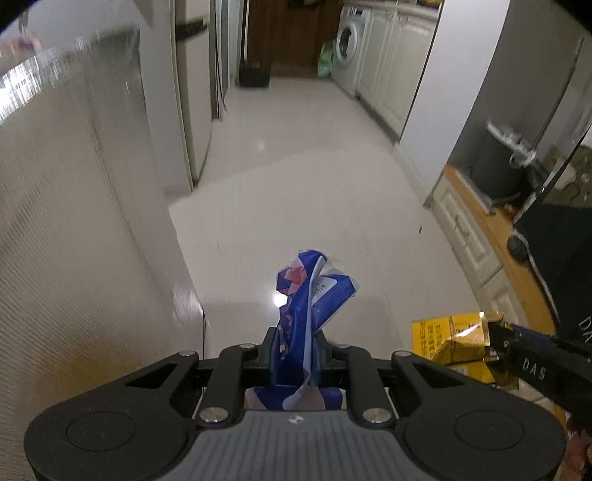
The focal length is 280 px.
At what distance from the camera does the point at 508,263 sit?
2.404 ft

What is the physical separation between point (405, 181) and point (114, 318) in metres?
1.410

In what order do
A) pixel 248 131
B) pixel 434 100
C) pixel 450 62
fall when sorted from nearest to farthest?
pixel 450 62, pixel 434 100, pixel 248 131

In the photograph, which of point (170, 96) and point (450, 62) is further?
point (450, 62)

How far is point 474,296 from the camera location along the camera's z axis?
93.2cm

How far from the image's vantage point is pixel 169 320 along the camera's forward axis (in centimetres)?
39.5

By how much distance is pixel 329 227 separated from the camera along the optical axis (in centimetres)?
105.0

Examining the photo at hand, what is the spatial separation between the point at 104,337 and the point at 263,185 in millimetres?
1047

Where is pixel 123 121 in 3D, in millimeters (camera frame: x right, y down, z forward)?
(-181, -156, 218)

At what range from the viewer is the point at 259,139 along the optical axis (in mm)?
1379

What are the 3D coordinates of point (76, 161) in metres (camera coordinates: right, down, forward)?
(-0.164, -0.081, 0.147)

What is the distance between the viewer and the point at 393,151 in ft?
4.706

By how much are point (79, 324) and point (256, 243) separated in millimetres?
820

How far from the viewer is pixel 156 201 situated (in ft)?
1.210

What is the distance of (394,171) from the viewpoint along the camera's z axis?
4.432 feet

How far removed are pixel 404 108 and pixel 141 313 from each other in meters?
1.599

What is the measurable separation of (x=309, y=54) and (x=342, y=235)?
2389mm

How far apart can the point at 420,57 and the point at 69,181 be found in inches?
61.72

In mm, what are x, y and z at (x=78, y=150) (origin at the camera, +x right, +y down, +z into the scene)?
(-165, -91, 146)

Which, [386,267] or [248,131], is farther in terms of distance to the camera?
[248,131]

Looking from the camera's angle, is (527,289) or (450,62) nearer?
(527,289)

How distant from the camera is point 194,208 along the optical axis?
1.037 m

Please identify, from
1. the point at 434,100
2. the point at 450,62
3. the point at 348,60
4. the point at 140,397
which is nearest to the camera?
the point at 140,397
